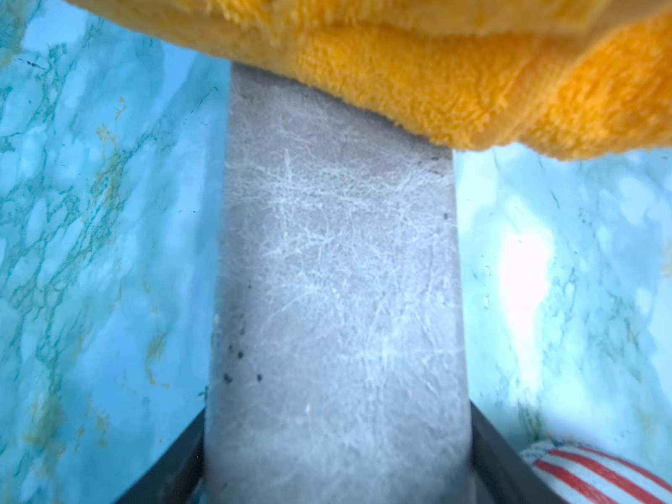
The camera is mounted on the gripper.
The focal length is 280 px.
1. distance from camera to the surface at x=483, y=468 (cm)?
7.9 cm
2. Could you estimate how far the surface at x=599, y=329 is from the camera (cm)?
12.7 cm
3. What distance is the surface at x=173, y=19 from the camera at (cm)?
6.2 cm
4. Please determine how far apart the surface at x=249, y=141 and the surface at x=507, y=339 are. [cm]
13.1 cm
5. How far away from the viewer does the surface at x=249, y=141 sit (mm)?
73 mm
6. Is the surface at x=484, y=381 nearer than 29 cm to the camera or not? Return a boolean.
true
